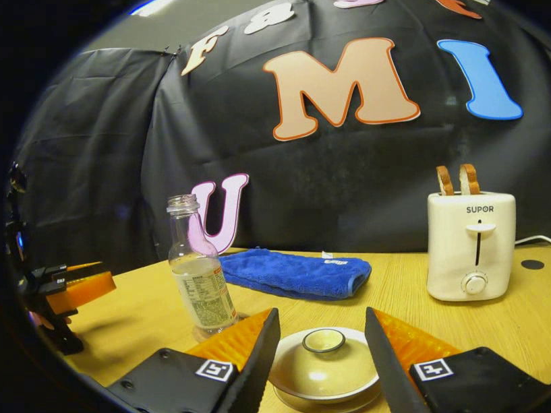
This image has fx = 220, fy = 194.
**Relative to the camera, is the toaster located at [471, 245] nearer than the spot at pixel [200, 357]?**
No

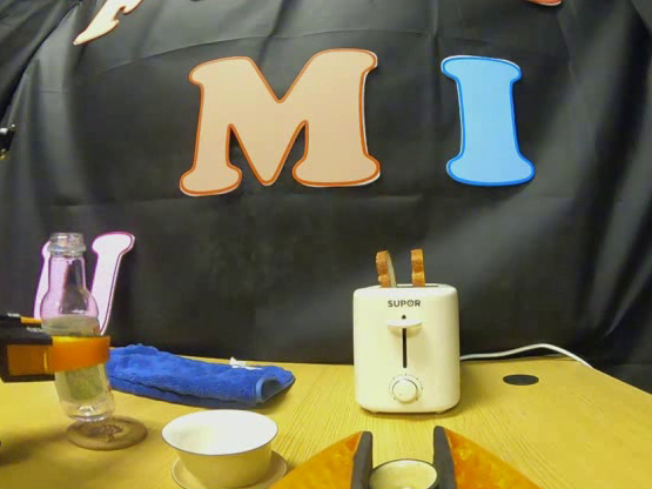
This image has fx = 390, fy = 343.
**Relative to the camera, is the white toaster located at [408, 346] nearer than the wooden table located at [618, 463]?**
No

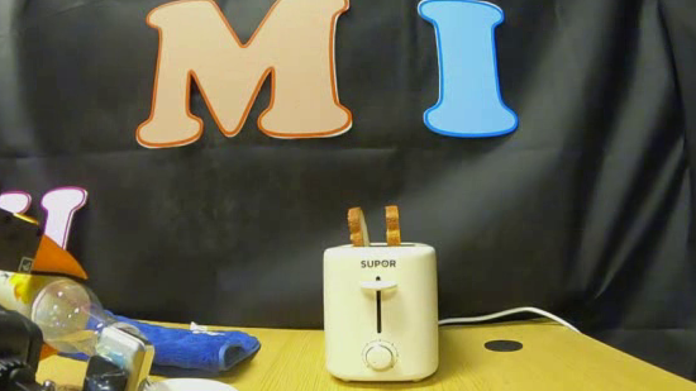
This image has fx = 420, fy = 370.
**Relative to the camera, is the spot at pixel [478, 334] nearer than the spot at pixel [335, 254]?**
No

